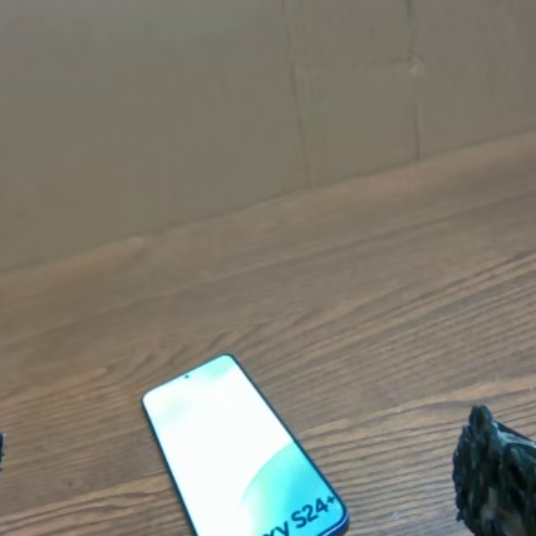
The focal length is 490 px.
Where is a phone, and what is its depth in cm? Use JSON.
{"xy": [255, 490], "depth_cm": 26.4}
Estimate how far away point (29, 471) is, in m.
0.327
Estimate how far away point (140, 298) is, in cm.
48.8
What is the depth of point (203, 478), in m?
0.279
